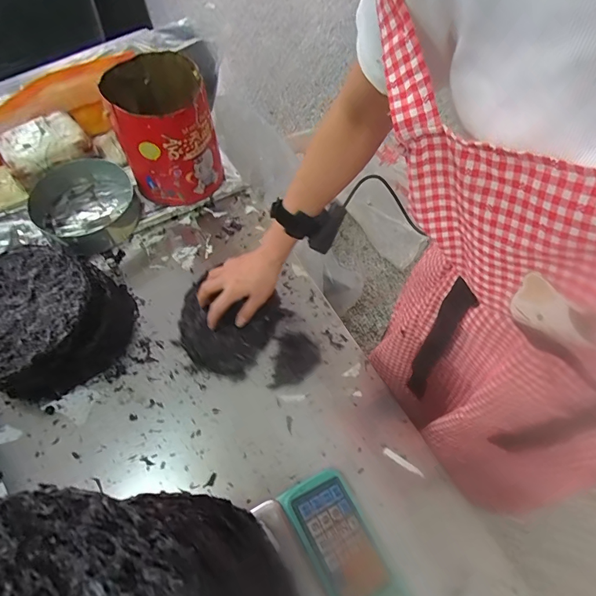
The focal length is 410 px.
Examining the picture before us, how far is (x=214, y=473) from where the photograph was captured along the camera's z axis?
53.0 cm

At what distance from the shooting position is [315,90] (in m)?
1.962

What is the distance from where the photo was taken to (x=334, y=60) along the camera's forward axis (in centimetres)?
205.0

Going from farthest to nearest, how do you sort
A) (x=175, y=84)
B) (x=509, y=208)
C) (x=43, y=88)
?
(x=43, y=88), (x=175, y=84), (x=509, y=208)

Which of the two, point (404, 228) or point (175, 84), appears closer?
point (175, 84)

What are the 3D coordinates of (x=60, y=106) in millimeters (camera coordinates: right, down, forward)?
(-491, -395, 841)

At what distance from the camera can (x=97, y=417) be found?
1.855ft

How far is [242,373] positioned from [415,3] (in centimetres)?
47.3

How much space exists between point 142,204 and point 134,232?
59 mm

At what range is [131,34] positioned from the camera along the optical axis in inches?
35.79

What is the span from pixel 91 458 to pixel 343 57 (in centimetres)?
216.4

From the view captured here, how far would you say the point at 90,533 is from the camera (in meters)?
0.215

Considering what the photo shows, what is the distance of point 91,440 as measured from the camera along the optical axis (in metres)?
0.546

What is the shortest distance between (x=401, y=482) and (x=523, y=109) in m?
0.470

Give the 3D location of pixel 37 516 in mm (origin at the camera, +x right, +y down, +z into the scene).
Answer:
(-139, 117, 218)

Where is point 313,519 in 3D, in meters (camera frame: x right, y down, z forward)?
(0.017, 0.240, 0.442)

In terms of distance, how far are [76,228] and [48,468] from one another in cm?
38.7

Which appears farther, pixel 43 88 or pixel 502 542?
pixel 502 542

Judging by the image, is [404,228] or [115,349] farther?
[404,228]

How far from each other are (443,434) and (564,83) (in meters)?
0.484

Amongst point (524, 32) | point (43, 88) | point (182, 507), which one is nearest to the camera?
point (524, 32)

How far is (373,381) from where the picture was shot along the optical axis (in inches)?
23.75

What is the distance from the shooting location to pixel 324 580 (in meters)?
0.405
